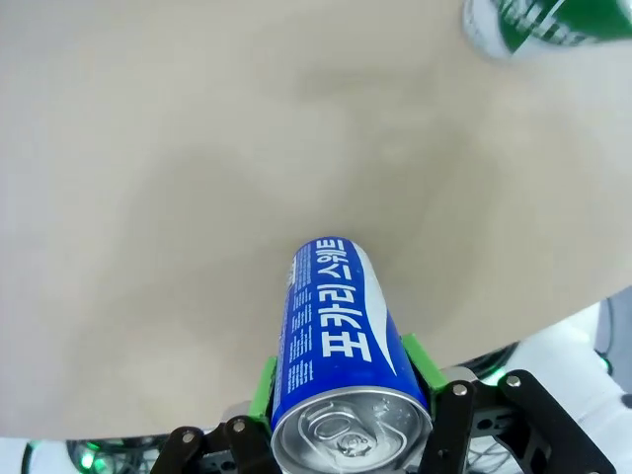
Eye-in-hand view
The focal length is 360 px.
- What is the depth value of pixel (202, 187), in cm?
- around 21.9 centimetres
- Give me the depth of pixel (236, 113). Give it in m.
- around 0.202 metres
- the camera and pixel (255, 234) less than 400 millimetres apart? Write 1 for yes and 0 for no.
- 1
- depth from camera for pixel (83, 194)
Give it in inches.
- around 8.4 inches
